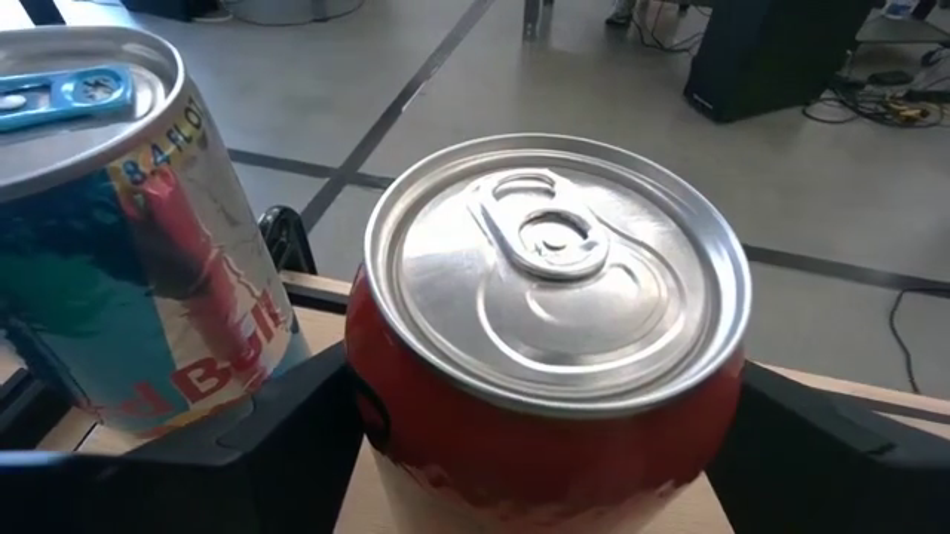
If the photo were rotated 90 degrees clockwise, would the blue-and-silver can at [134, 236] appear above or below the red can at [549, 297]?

above

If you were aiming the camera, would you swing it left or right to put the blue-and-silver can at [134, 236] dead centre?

left

